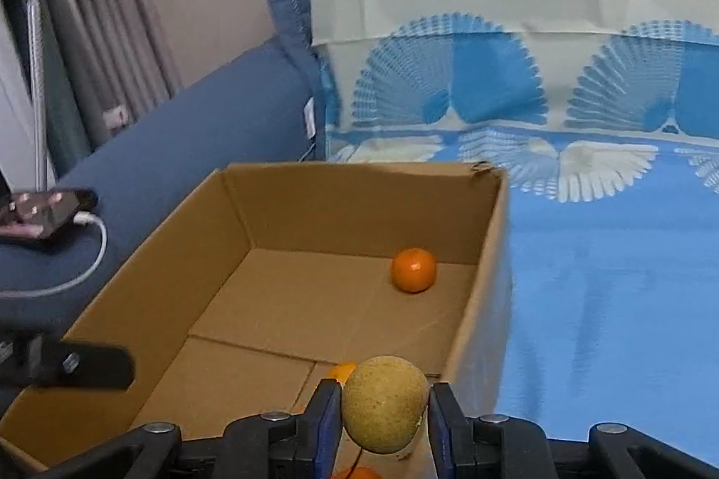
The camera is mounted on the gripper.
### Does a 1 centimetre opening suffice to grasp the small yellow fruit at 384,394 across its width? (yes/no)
No.

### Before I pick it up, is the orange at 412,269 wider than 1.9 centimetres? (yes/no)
Yes.

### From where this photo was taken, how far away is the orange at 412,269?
44.9 centimetres.

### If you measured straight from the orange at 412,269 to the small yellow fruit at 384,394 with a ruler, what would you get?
32.2 centimetres.

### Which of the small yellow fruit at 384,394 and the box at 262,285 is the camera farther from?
The box.

